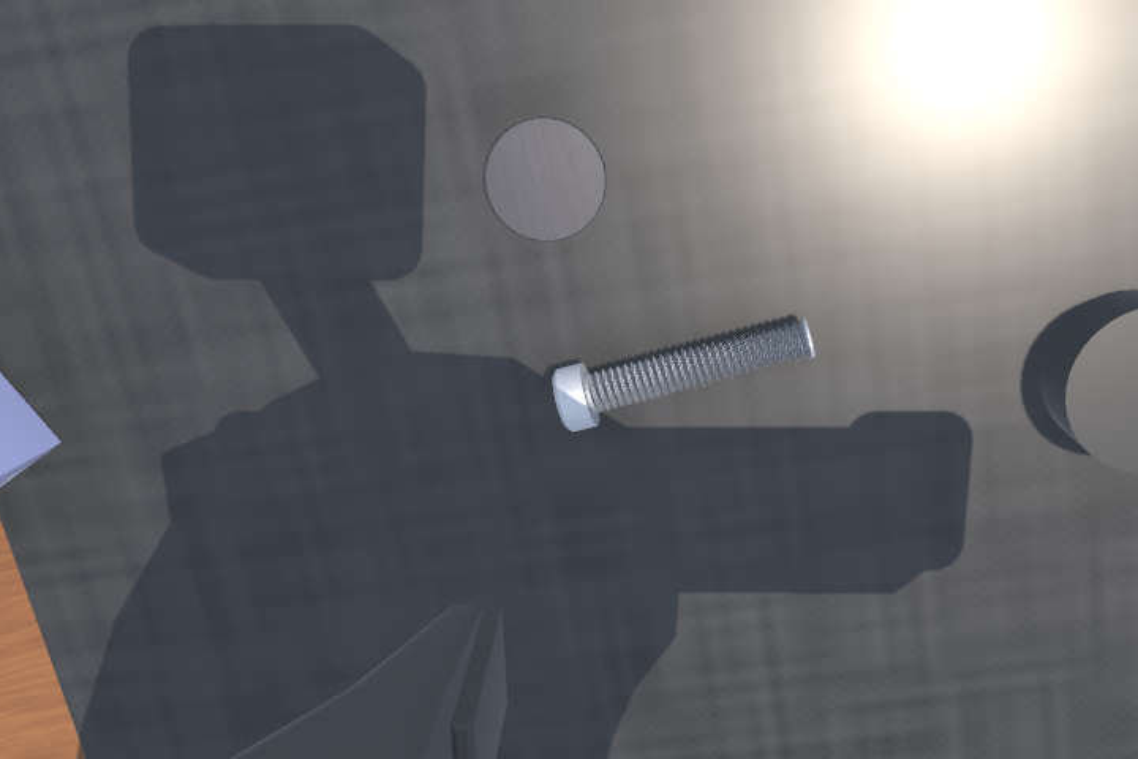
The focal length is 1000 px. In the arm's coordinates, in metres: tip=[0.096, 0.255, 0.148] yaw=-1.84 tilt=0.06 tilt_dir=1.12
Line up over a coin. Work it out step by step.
Coin: at (546, 179)
Where the gripper would land: (798, 398)
Gap right in the picture ≈ -0.047 m
Gap up in the picture ≈ 0.042 m
Picture right, in the arm's axes = (cos(yaw), sin(yaw)) = (cos(-1.84), sin(-1.84)) = (-0.266, -0.964)
Picture up, in the arm's axes = (-sin(yaw), cos(yaw)) = (0.964, -0.266)
Move = gap right * picture right + gap up * picture up = -0.047 * (-0.266, -0.964) + 0.042 * (0.964, -0.266) = (0.053, 0.034) m
Goal = tip + move = (0.096, 0.255) + (0.053, 0.034) = (0.149, 0.289) m
Length of the move = sqrt(0.053^2 + 0.034^2) = 0.063 m
Lined up already (within 0.02 m)? 0.063 >= 0.02, so no
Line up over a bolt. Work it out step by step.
Bolt: at (670, 373)
Where the gripper would land: (798, 398)
Gap right in the picture ≈ -0.025 m
Gap up in the picture ≈ 0.007 m
Picture right, in the arm's axes = (cos(yaw), sin(yaw)) = (cos(-1.84), sin(-1.84)) = (-0.266, -0.964)
Picture up, in the arm's axes = (-sin(yaw), cos(yaw)) = (0.964, -0.266)
Move = gap right * picture right + gap up * picture up = -0.025 * (-0.266, -0.964) + 0.007 * (0.964, -0.266) = (0.013, 0.022) m
Goal = tip + move = (0.096, 0.255) + (0.013, 0.022) = (0.109, 0.277) m
Length of the move = sqrt(0.013^2 + 0.022^2) = 0.026 m
Lined up already (within 0.02 m)? 0.026 >= 0.02, so no
